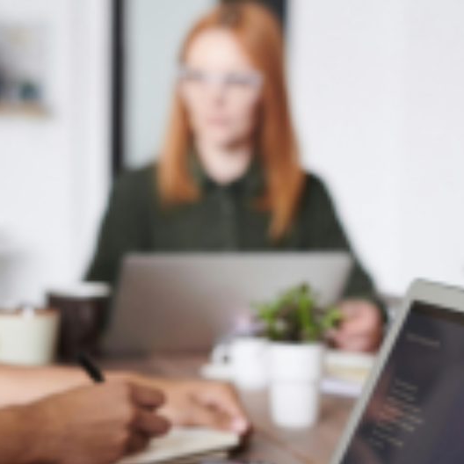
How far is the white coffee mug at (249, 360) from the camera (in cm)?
151.8
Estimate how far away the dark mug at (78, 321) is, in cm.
168.8
